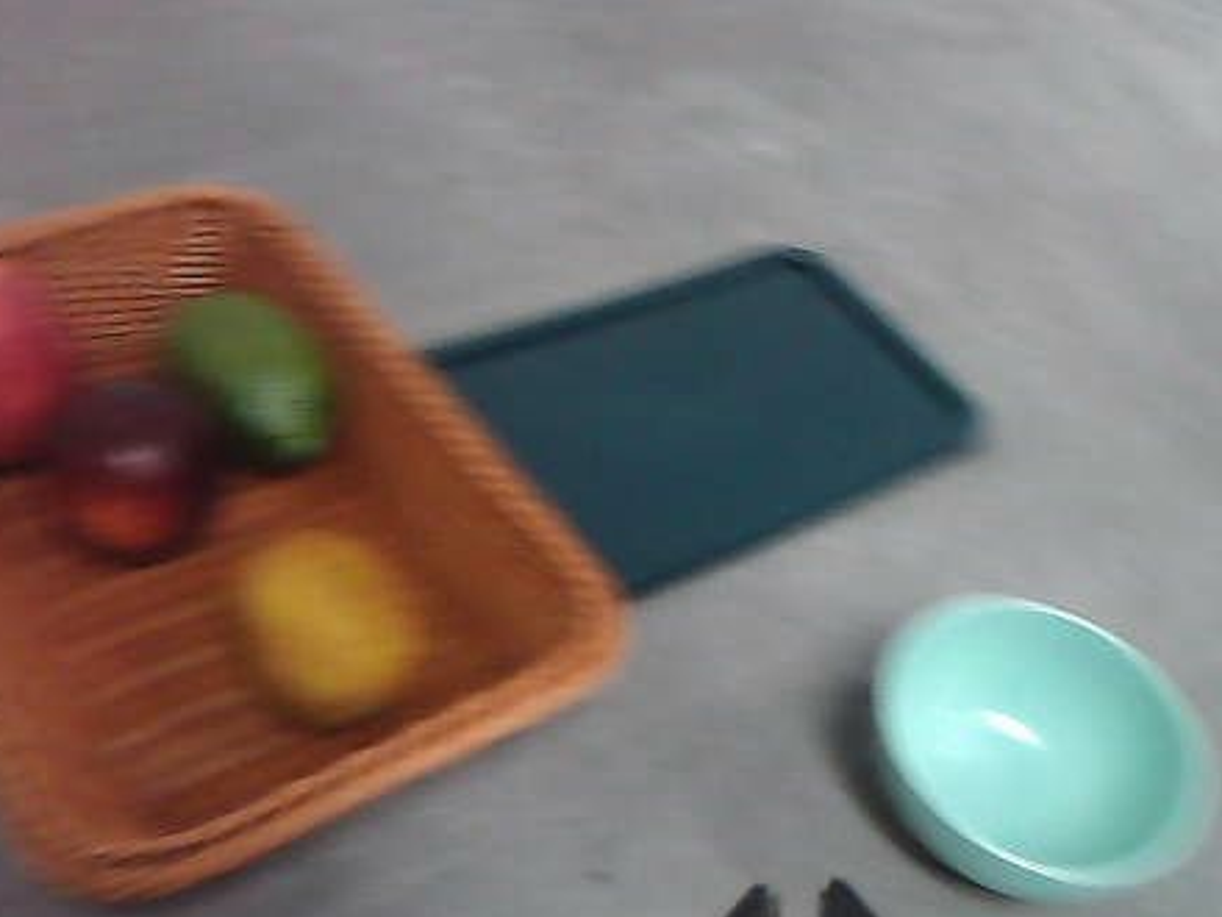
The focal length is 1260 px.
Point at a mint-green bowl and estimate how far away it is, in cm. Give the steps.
Position in the image: (1045, 743)
Edges: (873, 748), (1206, 748)
Size in pixels = 1206 - 873 = 333 px
Actual size: about 12.3 cm
Depth = focal length * actual size / size in pixels = 1260 * 12.3 / 333 = 46.5 cm
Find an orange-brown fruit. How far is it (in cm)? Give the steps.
Position in the image: (326, 626)
Edges: (287, 536), (373, 710)
Size in pixels = sqrt((373 - 287)^2 + (710 - 536)^2) = 194 px
Actual size: about 6.9 cm
Depth = focal length * actual size / size in pixels = 1260 * 6.9 / 194 = 44.8 cm
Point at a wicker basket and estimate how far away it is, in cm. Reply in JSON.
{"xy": [59, 732], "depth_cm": 41.1}
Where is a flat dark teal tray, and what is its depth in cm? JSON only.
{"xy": [701, 409], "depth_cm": 60.1}
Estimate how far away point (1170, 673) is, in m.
0.567
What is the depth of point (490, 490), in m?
0.461
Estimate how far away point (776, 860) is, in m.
0.465
